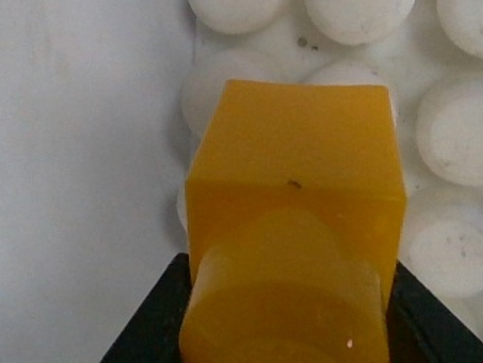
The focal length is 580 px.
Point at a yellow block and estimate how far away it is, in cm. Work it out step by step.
Position in the image: (294, 182)
Edges: (191, 253), (395, 261)
Span in pixels = √((395 - 191)² + (261 - 253)²) = 204 px
Real span ≈ 3.0 cm
Distance = focal length · real span / span in pixels = 580 · 3.0 / 204 = 8.5 cm
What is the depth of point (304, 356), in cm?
7.1
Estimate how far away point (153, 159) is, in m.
0.198
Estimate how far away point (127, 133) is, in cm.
19.9
